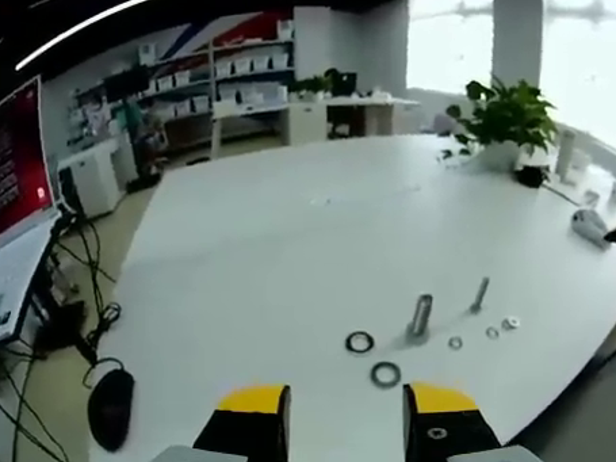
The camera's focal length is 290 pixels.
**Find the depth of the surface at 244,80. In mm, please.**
Around 4618 millimeters.

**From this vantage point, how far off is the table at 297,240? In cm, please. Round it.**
Estimated at 54 centimeters.

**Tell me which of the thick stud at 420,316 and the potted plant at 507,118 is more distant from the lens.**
The potted plant, by depth.

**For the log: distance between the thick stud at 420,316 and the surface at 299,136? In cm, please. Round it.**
I get 289 centimeters.

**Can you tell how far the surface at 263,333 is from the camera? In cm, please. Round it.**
Roughly 35 centimeters.

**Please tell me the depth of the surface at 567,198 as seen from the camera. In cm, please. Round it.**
Close to 67 centimeters.

